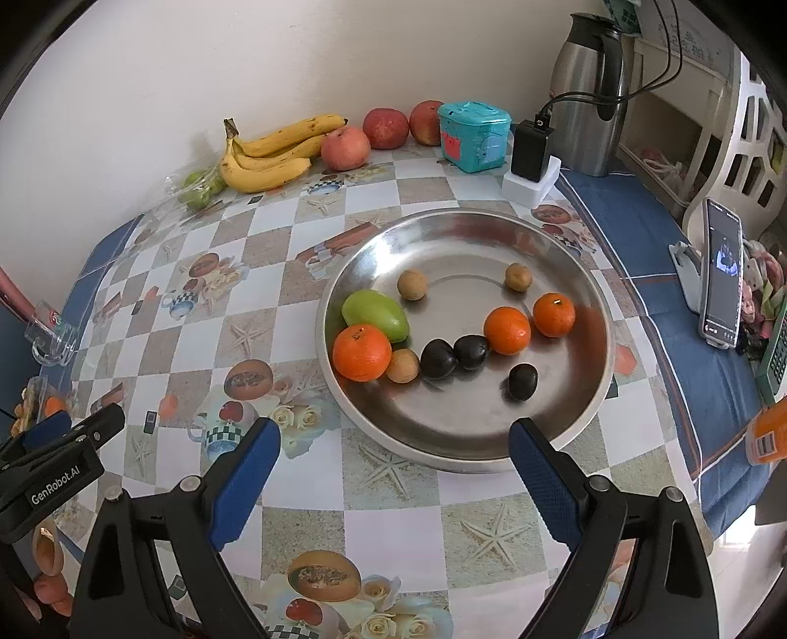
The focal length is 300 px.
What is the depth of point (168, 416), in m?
0.24
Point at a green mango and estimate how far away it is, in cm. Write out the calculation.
Position in the image: (364, 307)
Edge pixels: (345, 301), (408, 326)
Apparent size = sqrt((408 - 345)^2 + (326 - 301)^2) = 68 px
Actual size: about 5.3 cm
Distance from the camera = focal length * actual size / apparent size = 300 * 5.3 / 68 = 23.4 cm
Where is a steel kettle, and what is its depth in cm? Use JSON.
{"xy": [578, 147], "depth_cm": 33.0}
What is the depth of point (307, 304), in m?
0.28
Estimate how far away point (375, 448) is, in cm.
20.7
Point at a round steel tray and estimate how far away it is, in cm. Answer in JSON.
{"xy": [455, 422], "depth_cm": 20.9}
